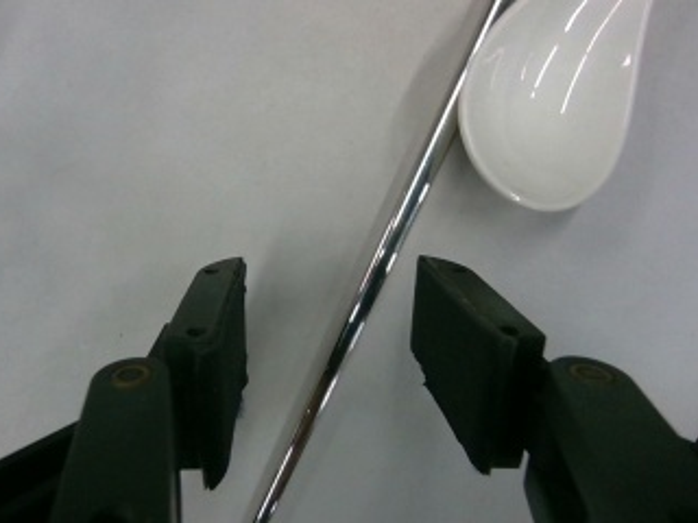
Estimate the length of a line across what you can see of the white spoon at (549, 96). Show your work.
True span ≈ 4.0 cm
Edges: (468, 81), (629, 111)
Apparent span = √((629 - 468)² + (111 - 81)²) = 164 px
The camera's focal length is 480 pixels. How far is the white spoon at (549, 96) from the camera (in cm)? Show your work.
Distance = focal length × true span / apparent span = 480 × 4.0 / 164 = 11.7 cm
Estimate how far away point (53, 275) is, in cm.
12.4
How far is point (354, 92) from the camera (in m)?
0.12
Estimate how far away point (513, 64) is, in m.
0.11
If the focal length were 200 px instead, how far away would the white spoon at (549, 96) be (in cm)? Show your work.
Distance = focal length × true span / apparent span = 200 × 4.0 / 164 = 4.9 cm
